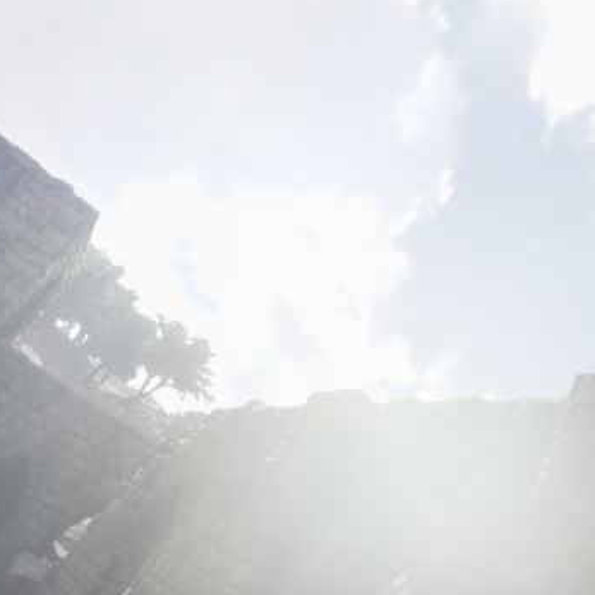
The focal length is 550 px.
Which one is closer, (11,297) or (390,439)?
(390,439)

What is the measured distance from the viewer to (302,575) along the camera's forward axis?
264 inches

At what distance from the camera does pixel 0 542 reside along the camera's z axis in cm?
1537

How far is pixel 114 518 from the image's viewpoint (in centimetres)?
1294

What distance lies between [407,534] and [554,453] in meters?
2.00

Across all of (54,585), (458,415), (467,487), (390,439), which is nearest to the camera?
(467,487)

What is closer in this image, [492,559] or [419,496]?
[492,559]

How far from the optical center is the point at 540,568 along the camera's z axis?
402 centimetres

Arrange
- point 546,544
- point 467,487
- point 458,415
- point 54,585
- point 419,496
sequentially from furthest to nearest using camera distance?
1. point 54,585
2. point 458,415
3. point 419,496
4. point 467,487
5. point 546,544

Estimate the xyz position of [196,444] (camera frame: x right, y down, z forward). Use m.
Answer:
(-2.26, 3.47, 12.56)

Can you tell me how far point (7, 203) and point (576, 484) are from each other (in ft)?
55.3

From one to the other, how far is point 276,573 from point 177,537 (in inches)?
139

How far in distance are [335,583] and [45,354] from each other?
56.4 meters

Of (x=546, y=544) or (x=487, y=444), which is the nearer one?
(x=546, y=544)

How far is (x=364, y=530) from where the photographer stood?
645 centimetres

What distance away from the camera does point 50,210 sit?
17431mm

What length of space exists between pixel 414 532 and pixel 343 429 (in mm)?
2454

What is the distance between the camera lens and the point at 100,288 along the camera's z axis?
68.2 metres

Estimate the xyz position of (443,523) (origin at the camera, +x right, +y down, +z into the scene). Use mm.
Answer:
(1611, 2510, 5599)

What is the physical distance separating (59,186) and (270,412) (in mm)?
10652

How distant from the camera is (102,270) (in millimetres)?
71439

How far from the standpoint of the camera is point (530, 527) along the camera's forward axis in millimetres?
4380

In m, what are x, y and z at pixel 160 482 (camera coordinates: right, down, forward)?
(-3.07, 4.31, 12.49)
